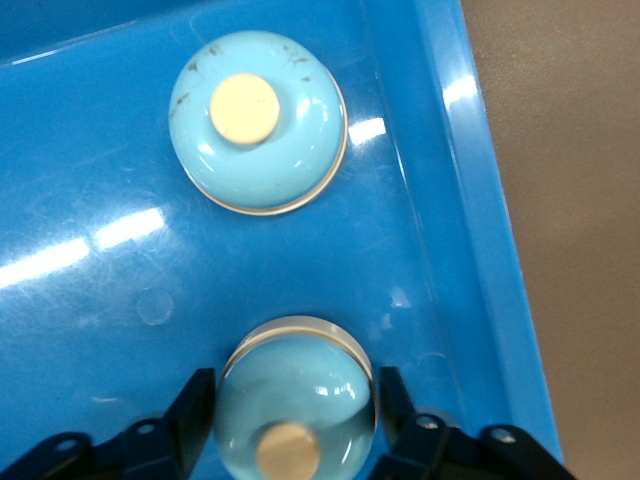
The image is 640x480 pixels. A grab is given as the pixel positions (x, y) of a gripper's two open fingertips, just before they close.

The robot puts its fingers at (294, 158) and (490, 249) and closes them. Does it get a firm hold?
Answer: No

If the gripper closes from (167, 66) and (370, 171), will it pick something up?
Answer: Yes

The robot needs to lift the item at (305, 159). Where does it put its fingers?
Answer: [[168, 195], [357, 70]]

